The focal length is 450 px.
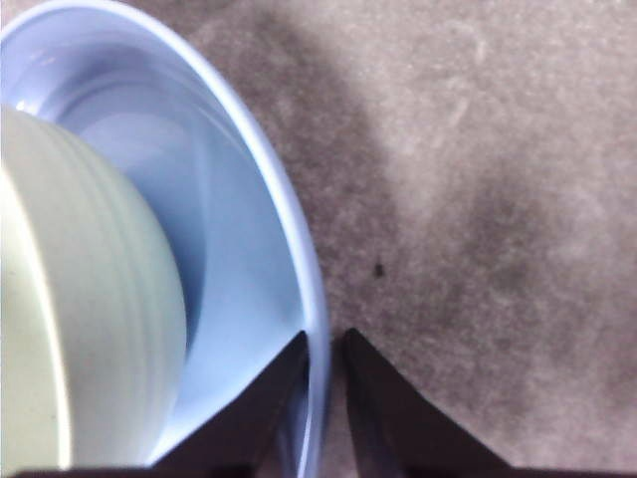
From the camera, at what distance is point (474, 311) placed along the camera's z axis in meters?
0.11

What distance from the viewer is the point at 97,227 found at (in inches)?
4.22

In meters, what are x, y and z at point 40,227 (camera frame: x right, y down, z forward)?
(-0.059, -0.002, 0.093)

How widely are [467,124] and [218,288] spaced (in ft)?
0.29

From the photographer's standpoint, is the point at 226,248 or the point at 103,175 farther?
the point at 226,248

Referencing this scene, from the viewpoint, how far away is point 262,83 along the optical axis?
13.1 centimetres

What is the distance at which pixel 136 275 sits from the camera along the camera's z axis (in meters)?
0.11

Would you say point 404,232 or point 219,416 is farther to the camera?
point 404,232

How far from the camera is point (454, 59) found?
103mm

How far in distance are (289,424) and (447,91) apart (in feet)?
0.27

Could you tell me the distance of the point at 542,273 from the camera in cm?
9.7

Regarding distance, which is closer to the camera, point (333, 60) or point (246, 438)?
point (246, 438)

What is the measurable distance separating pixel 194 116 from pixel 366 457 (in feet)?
0.36

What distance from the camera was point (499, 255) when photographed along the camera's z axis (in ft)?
0.33

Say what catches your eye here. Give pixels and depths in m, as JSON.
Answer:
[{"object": "bowl", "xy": [81, 299], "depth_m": 0.096}]

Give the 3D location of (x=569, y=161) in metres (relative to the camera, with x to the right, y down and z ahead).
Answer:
(0.050, -0.016, 0.093)

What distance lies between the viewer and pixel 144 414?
111 millimetres

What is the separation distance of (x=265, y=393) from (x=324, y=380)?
2.7cm
